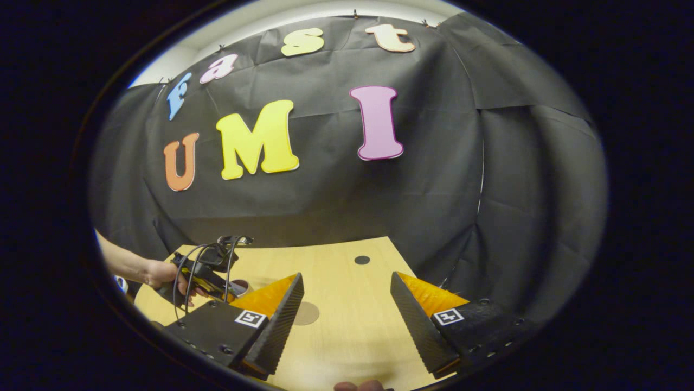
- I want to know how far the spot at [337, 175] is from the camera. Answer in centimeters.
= 60.4
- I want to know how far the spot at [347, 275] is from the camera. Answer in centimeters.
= 48.5
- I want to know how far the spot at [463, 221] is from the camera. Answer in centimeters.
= 65.0
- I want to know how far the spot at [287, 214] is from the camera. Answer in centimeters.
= 63.2
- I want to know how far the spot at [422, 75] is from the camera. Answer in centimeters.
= 50.1
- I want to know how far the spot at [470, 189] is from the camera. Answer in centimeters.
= 61.4
